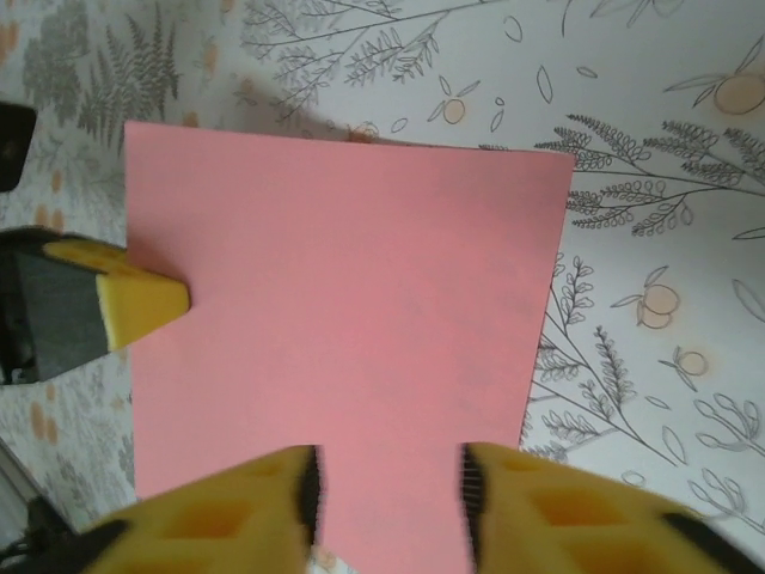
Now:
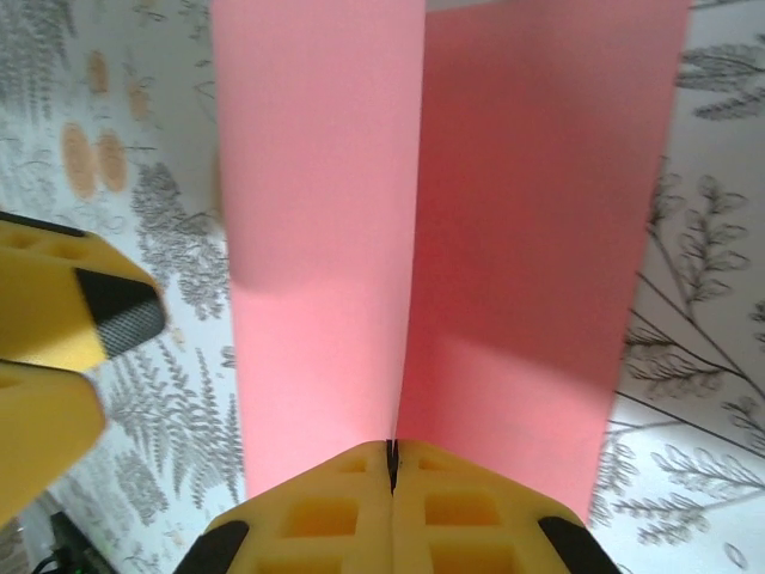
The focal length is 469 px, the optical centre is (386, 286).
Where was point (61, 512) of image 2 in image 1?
[40, 497]
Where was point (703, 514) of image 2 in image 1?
[565, 453]
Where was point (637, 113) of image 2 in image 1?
[545, 218]
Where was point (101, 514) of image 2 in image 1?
[90, 493]
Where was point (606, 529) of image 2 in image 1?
hidden
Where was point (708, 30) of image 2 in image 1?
[579, 183]
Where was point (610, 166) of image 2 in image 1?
[530, 244]
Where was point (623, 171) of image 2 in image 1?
[536, 248]
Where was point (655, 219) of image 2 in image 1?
[551, 276]
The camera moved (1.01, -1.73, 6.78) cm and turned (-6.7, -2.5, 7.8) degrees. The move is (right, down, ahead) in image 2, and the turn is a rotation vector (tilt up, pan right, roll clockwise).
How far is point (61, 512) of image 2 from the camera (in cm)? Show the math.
Match in image 1: (40, 497)
Lens distortion: small
Corrected for the turn = (40, 497) rotated by (6.7, 2.5, -7.8) degrees = (112, 469)
Disparity in x = 112 - 61 = 51 px
Pixels from centre = 112 - 386 = -274 px
Depth = (focal length * move right - pixels from centre * move ahead) / disparity = (469 * 1.01 - (-274) * 6.78) / 51 = (473.69 - (-1857.72)) / 51 = 2331.41 / 51 = 45.7 cm
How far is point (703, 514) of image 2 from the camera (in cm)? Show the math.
Match in image 1: (565, 453)
Lens distortion: small
Corrected for the turn = (565, 453) rotated by (6.7, 2.5, -7.8) degrees = (600, 370)
Disparity in y = 370 - 514 = -144 px
Pixels from centre = 370 - 286 = 84 px
Depth = (focal length * move down - pixels from centre * move ahead) / disparity = (469 * (-1.73) - 84 * 6.78) / (-144) = (-811.37 - 569.52) / (-144) = -1380.89 / (-144) = 9.6 cm
